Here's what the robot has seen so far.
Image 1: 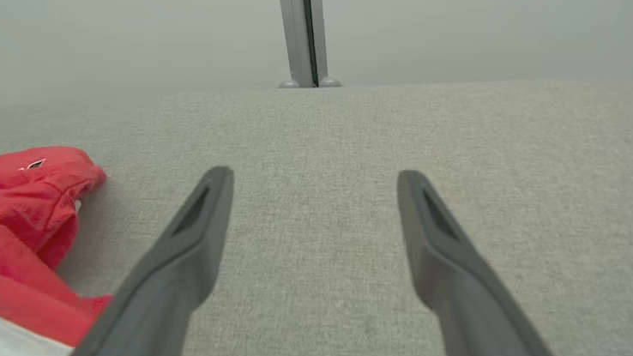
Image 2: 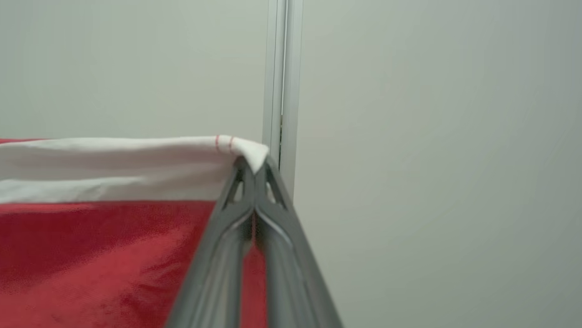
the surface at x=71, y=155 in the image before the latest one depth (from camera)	26.7 cm
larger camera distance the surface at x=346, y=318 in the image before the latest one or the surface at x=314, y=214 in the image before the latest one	the surface at x=314, y=214 in the image before the latest one
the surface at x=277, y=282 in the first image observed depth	21.6 cm
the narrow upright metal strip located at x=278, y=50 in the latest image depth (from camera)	64.4 cm
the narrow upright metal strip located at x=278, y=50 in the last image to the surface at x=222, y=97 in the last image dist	15.8 cm
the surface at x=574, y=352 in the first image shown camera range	17.5 cm
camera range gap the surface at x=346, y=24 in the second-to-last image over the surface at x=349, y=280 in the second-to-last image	44.6 cm
